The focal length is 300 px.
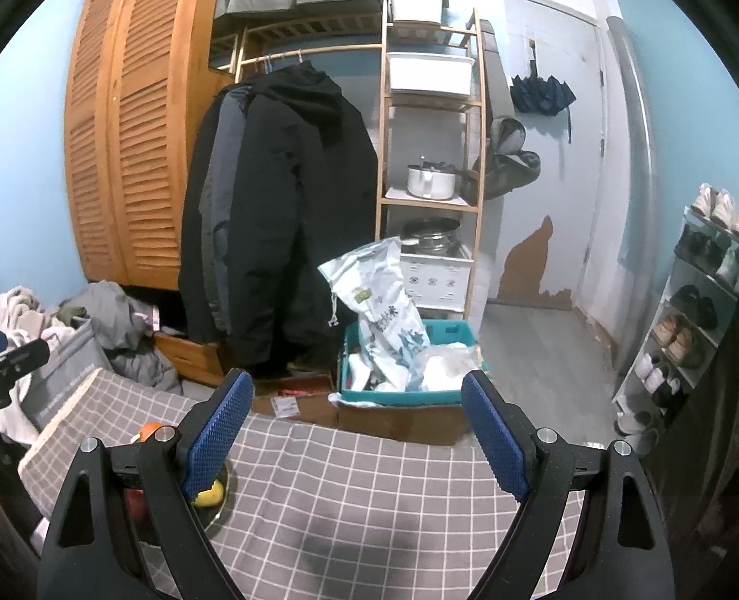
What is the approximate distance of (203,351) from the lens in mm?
912

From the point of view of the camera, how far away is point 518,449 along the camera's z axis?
2.63 inches

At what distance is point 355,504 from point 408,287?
609 mm

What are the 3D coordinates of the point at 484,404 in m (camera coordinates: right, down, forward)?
(0.038, 0.035, 0.090)

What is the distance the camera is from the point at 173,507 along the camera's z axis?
0.04 m

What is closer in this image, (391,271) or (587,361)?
(391,271)

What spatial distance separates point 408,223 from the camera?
1013mm

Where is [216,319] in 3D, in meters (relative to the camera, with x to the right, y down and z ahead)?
(-0.412, 0.054, 0.729)

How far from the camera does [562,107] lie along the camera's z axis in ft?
3.32

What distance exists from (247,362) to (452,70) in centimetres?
92.6

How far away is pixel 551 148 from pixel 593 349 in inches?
44.87

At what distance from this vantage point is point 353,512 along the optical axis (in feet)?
1.20

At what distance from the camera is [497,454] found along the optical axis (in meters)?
0.08

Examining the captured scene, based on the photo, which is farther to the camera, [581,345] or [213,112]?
[581,345]

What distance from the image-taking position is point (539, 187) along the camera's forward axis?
138.3cm

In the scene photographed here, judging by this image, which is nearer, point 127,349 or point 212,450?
point 212,450

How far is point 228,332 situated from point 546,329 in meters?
1.59
